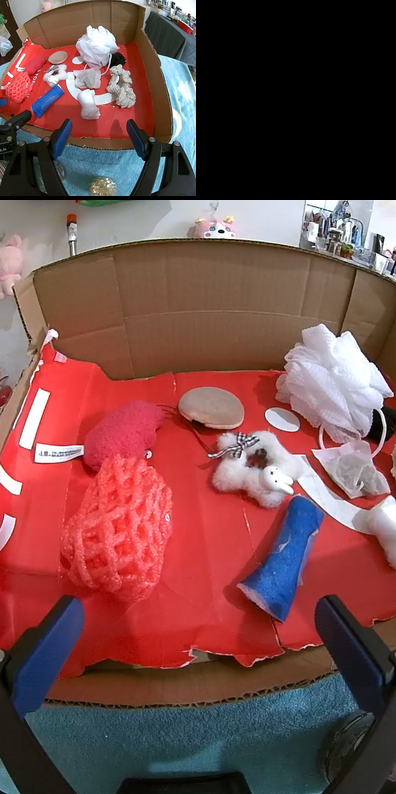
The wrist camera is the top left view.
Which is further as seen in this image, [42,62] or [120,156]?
[42,62]

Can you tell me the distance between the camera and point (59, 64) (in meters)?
0.199

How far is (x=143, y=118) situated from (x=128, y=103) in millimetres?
39

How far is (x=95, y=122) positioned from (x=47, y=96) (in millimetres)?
103

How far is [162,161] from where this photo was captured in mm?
112

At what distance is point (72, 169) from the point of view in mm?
123

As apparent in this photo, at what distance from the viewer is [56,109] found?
6.60 inches

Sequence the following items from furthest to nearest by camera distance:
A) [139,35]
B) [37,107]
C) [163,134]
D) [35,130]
1. [139,35]
2. [37,107]
3. [35,130]
4. [163,134]

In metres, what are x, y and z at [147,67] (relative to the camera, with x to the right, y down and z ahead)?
(0.093, -0.056, 0.151)

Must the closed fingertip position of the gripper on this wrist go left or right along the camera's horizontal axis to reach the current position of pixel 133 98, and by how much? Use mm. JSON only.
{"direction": "right", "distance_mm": 56}

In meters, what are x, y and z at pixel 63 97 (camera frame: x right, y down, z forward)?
(-0.069, -0.002, 0.178)

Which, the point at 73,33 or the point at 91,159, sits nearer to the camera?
the point at 91,159

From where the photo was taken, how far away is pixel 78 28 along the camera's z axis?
20.5 cm

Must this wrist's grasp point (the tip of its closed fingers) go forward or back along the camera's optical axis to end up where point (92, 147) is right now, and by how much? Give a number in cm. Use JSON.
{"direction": "back", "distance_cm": 2.8}

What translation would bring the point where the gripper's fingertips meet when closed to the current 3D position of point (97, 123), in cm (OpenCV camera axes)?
(-0.4, 0.9, 2.3)

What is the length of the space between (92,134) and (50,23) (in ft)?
1.003

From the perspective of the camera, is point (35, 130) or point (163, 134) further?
point (35, 130)

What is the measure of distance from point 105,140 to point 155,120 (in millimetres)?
80

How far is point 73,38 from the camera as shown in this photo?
0.234m

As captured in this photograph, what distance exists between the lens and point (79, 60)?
0.725 ft

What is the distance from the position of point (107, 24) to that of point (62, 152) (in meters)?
0.306

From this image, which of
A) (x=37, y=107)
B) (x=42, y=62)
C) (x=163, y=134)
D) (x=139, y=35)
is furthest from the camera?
(x=42, y=62)

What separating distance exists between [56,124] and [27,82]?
12.4 cm

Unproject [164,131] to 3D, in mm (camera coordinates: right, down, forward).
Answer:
(80, 41, 86)

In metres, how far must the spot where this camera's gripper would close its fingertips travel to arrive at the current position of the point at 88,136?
0.036

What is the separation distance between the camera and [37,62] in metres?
0.206

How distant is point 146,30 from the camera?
2.489ft
